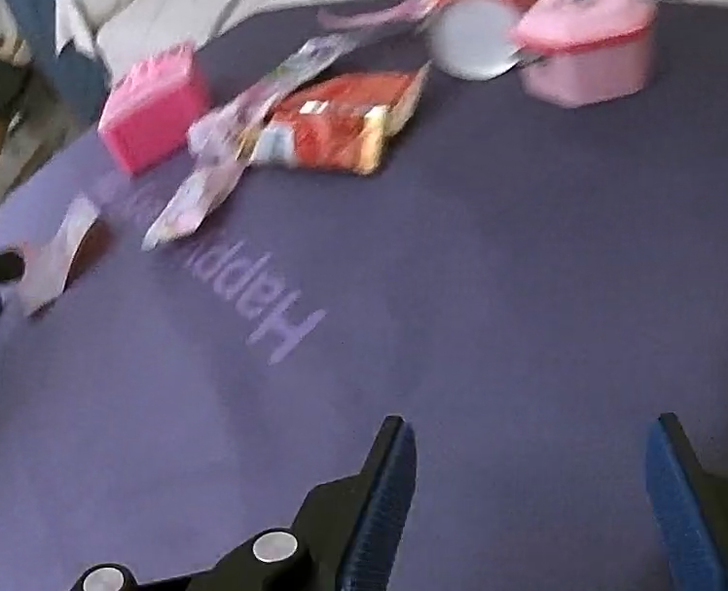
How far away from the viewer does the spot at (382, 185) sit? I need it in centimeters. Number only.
25.9
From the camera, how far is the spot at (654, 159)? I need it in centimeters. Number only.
20.4
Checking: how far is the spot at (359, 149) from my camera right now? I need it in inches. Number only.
10.5
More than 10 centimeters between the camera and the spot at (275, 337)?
Yes
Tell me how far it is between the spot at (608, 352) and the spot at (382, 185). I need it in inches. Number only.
5.3
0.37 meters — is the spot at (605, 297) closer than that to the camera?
Yes
